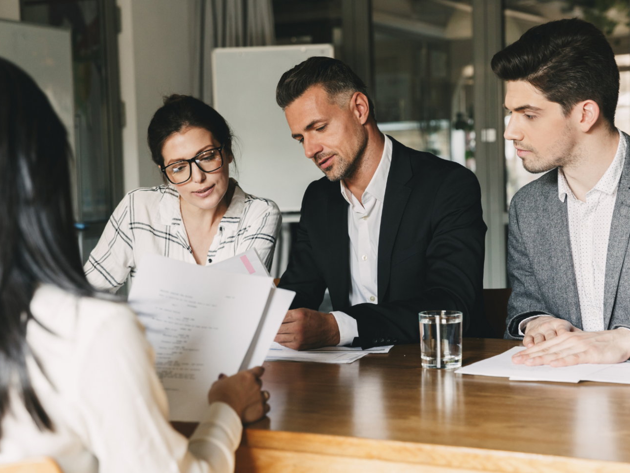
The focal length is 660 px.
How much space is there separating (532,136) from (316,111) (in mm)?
670

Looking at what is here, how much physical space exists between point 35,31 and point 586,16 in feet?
9.72

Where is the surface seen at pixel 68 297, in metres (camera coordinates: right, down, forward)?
(-0.27, 0.07, 0.74)

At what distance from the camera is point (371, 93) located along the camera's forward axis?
14.0ft

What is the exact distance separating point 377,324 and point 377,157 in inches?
27.6

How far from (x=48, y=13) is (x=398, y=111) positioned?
6.85 ft

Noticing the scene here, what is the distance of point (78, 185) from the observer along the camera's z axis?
3.45 metres

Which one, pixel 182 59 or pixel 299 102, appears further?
pixel 182 59

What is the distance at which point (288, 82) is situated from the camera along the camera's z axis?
2071mm

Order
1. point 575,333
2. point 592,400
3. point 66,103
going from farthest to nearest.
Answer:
point 66,103, point 575,333, point 592,400

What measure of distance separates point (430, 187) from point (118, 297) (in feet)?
4.17

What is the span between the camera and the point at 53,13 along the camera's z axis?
3.47 metres

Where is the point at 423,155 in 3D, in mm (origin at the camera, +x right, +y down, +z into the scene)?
(333, -249, 2036)

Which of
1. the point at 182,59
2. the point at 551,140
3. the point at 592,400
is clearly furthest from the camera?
the point at 182,59

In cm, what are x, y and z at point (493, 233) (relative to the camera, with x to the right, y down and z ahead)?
(109, -2, 401)

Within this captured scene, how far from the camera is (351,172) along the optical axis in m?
2.05

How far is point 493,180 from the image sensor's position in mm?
3998

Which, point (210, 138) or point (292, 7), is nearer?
point (210, 138)

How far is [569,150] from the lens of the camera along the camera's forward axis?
1.67m

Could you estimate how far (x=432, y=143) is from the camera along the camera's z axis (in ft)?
13.6

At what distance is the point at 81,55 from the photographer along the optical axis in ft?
11.5

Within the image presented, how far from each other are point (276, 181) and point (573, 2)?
6.61 ft

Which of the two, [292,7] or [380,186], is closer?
[380,186]
